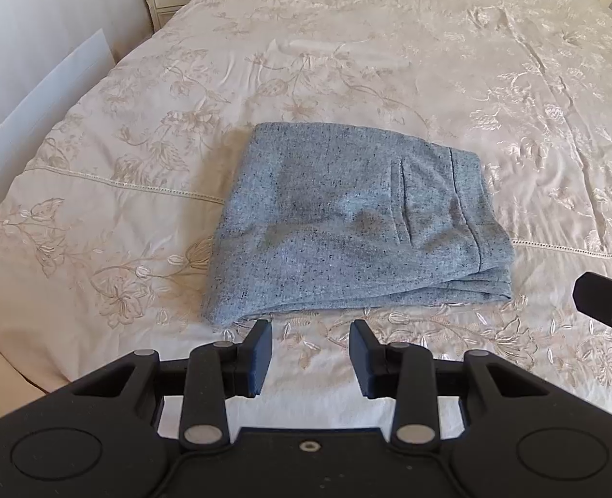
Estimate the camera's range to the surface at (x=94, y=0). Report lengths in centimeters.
105.1 centimeters

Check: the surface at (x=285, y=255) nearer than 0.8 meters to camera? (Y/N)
Y

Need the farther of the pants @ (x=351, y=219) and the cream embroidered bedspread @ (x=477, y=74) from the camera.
the cream embroidered bedspread

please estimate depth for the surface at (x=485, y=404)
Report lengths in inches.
2.7 inches

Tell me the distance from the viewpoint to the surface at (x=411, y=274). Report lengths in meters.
0.318 meters

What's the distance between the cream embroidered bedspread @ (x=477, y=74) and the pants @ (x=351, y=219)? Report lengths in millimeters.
430 millimeters

